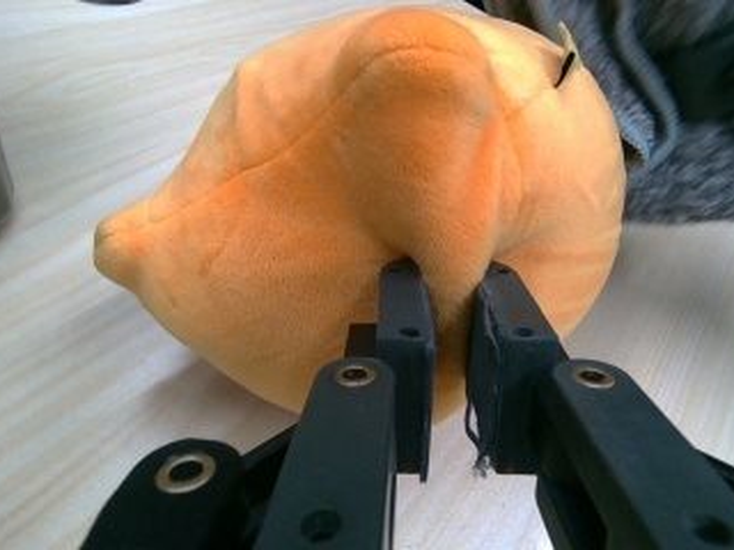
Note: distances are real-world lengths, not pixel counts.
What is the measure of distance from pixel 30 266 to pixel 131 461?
0.267 ft

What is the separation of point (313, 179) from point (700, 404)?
198 millimetres

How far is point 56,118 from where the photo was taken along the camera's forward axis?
0.23m

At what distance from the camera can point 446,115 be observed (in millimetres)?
86

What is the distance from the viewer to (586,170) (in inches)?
4.14

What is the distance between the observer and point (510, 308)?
85 millimetres

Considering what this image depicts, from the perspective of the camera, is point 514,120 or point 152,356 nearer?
point 514,120

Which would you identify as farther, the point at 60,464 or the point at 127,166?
the point at 127,166

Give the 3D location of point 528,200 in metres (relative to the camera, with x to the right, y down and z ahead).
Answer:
(0.032, -0.015, 0.098)

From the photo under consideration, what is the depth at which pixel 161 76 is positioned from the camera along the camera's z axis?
0.863ft

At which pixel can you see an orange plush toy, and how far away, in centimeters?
(375, 173), 9.3 centimeters

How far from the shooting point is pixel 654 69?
15.1 cm

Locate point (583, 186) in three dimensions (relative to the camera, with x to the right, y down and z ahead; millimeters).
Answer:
(47, -19, 105)

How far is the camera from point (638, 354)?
21.2cm

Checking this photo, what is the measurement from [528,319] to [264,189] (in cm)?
5.9

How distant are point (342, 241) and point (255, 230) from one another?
19 millimetres

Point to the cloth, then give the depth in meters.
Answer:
[693, 147], 0.160 meters

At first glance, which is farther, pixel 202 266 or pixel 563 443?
pixel 202 266

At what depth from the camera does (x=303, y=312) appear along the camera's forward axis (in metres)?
0.11
